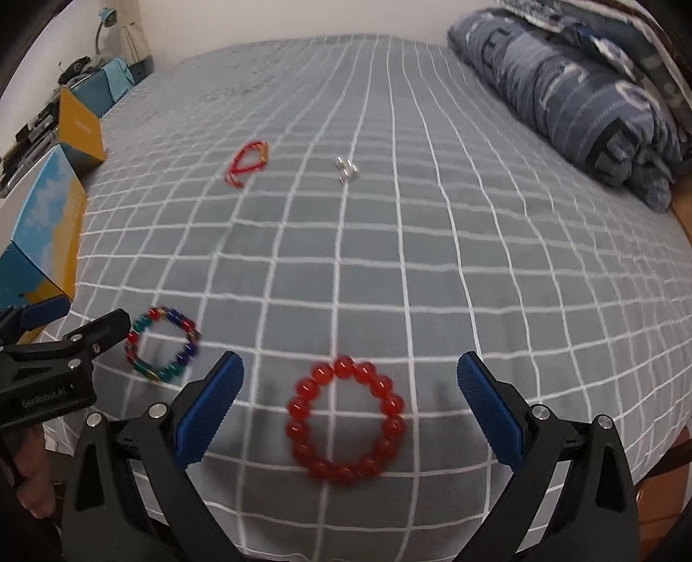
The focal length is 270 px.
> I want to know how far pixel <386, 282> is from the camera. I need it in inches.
around 7.6 inches
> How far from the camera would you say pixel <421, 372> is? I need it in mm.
around 158 millimetres
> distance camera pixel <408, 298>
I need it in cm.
around 18.7 centimetres
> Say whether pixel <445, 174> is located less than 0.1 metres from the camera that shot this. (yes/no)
no
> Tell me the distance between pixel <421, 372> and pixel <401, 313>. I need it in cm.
around 4.3 centimetres
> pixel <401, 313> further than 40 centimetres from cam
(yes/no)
no
